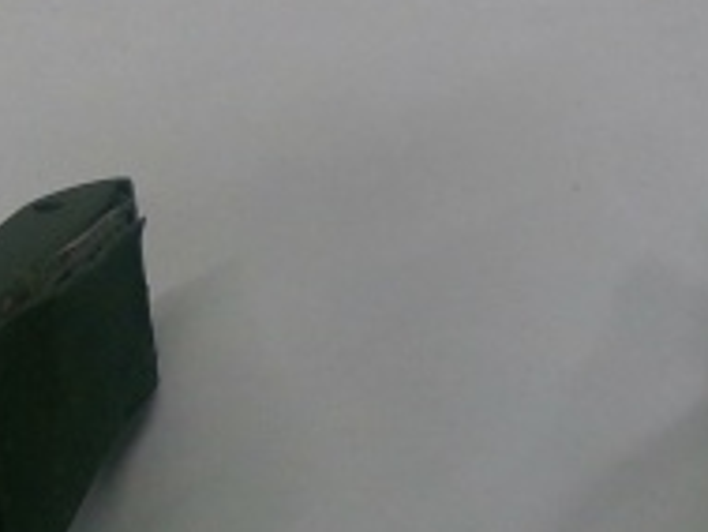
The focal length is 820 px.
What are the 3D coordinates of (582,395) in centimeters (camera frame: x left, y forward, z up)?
(-2.8, 9.9, -1.6)

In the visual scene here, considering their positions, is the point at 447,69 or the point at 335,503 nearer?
the point at 335,503

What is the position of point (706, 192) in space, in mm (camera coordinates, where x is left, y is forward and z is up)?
(-52, 115, 11)

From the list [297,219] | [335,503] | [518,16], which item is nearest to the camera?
[335,503]

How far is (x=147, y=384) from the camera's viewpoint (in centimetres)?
10.0

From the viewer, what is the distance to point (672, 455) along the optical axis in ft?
0.311

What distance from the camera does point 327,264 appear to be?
4.37 inches

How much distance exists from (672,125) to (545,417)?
54mm

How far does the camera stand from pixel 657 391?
0.325 feet

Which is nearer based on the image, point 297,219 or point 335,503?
point 335,503

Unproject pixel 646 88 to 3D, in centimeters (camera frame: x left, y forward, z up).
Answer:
(-4.7, 12.6, 2.9)

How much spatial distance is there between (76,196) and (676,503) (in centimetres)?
7.5

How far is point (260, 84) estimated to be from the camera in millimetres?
129

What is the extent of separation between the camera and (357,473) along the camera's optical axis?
0.096m

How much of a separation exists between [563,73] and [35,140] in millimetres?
82

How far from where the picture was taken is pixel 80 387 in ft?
0.248

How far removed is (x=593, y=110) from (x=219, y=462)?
76 millimetres

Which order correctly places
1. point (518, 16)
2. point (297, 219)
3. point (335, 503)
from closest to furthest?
point (335, 503)
point (297, 219)
point (518, 16)

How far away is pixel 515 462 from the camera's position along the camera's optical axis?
0.095 metres

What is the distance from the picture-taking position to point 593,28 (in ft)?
0.440

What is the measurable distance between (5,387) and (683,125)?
0.334 ft

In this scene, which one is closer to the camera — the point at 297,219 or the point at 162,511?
the point at 162,511
